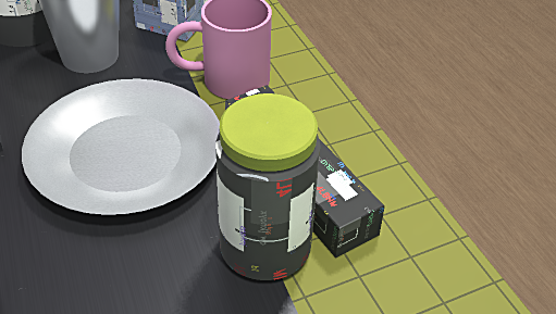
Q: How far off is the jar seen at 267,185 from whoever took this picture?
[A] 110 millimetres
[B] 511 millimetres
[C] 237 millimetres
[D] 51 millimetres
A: [B]
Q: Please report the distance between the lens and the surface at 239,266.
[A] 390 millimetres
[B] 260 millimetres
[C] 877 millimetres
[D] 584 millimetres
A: [D]
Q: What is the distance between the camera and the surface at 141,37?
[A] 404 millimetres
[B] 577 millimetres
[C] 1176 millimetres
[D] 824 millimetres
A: [D]
